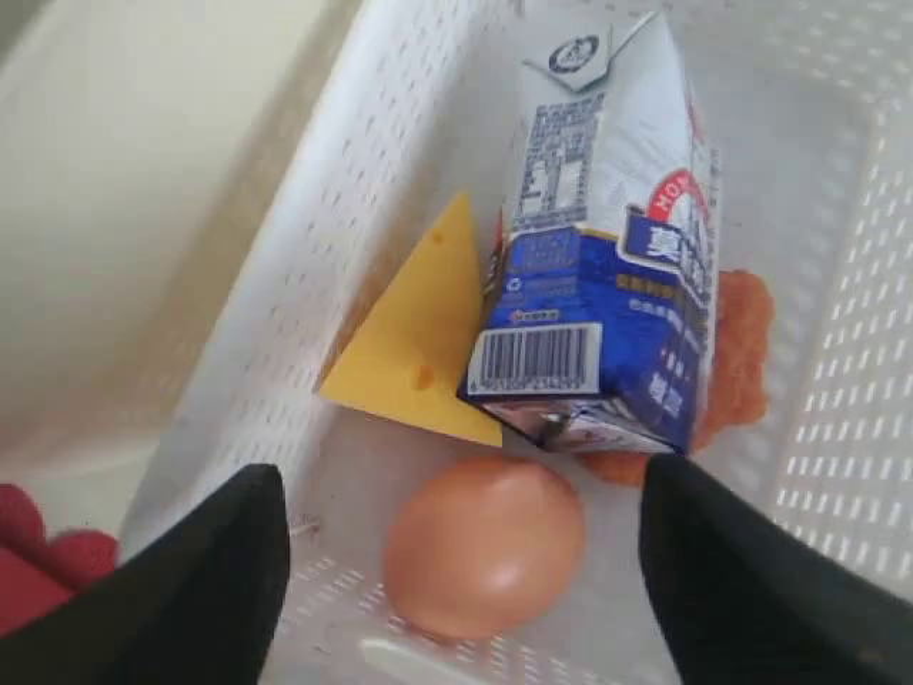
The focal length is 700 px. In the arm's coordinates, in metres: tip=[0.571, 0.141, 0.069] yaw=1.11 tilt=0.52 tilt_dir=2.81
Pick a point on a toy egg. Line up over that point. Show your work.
Toy egg: pixel (485, 551)
Where the gripper would land: (471, 486)
Offset right in the picture ≈ 0.004 m
Offset up in the picture ≈ -0.015 m
Picture right, in the arm's axes = (cos(yaw), sin(yaw)) = (cos(1.11), sin(1.11)) = (0.445, 0.896)
Picture up, in the arm's axes = (-sin(yaw), cos(yaw)) = (-0.896, 0.445)
Move = offset right × picture right + offset up × picture up = 0.004 × (0.445, 0.896) + (-0.015) × (-0.896, 0.445) = (0.015, -0.003) m
Goal = tip + move = (0.571, 0.141) + (0.015, -0.003) = (0.586, 0.138) m
Length of the move = √(0.015² + (-0.003)²) = 0.015 m
Lined up before moving (within 0.02 m)? 0.015 < 0.02, so yes
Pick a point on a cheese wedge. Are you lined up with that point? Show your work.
Cheese wedge: pixel (421, 334)
Where the gripper would land: (471, 486)
Offset right in the picture ≈ -0.014 m
Offset up in the picture ≈ 0.039 m
Picture right, in the arm's axes = (cos(yaw), sin(yaw)) = (cos(1.11), sin(1.11)) = (0.445, 0.896)
Picture up, in the arm's axes = (-sin(yaw), cos(yaw)) = (-0.896, 0.445)
Move = offset right × picture right + offset up × picture up = -0.014 × (0.445, 0.896) + 0.039 × (-0.896, 0.445) = (-0.041, 0.005) m
Goal = tip + move = (0.571, 0.141) + (-0.041, 0.005) = (0.530, 0.146) m
Length of the move = √((-0.041)² + 0.005²) = 0.041 m
Lined up (within 0.02 m)? 0.041 ≥ 0.02, so no
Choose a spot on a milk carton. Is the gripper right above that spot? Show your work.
Milk carton: pixel (605, 243)
Where the gripper would land: (471, 486)
Offset right in the picture ≈ 0.030 m
Offset up in the picture ≈ 0.056 m
Picture right, in the arm's axes = (cos(yaw), sin(yaw)) = (cos(1.11), sin(1.11)) = (0.445, 0.896)
Picture up, in the arm's axes = (-sin(yaw), cos(yaw)) = (-0.896, 0.445)
Move = offset right × picture right + offset up × picture up = 0.030 × (0.445, 0.896) + 0.056 × (-0.896, 0.445) = (-0.037, 0.052) m
Goal = tip + move = (0.571, 0.141) + (-0.037, 0.052) = (0.534, 0.193) m
Length of the move = √((-0.037)² + 0.052²) = 0.064 m
Lined up (within 0.02 m)? 0.064 ≥ 0.02, so no
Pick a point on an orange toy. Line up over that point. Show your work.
Orange toy: pixel (735, 358)
Where the gripper would land: (471, 486)
Offset right in the picture ≈ 0.071 m
Offset up in the picture ≈ 0.035 m
Picture right, in the arm's axes = (cos(yaw), sin(yaw)) = (cos(1.11), sin(1.11)) = (0.445, 0.896)
Picture up, in the arm's axes = (-sin(yaw), cos(yaw)) = (-0.896, 0.445)
Move = offset right × picture right + offset up × picture up = 0.071 × (0.445, 0.896) + 0.035 × (-0.896, 0.445) = (0.000, 0.079) m
Goal = tip + move = (0.571, 0.141) + (0.000, 0.079) = (0.571, 0.220) m
Length of the move = √(0.000² + 0.079²) = 0.079 m
Lined up before moving (within 0.02 m)? 0.079 ≥ 0.02, so no
